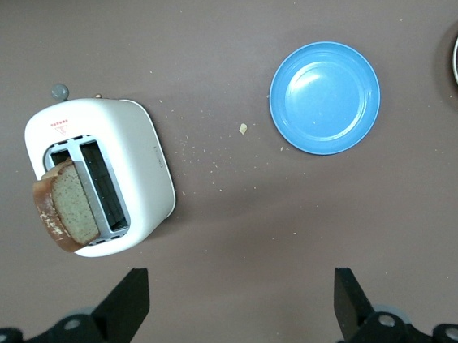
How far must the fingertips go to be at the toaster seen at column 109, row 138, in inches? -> Around 13.2 inches, I'd say.
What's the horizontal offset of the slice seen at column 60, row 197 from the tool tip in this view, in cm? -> For the slice seen at column 60, row 197: 23.4 centimetres left.
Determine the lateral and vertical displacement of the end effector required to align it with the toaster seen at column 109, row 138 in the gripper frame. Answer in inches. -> Shift 7.7 inches left and 2.5 inches up.
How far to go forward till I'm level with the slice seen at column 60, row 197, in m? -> Still 0.212 metres.
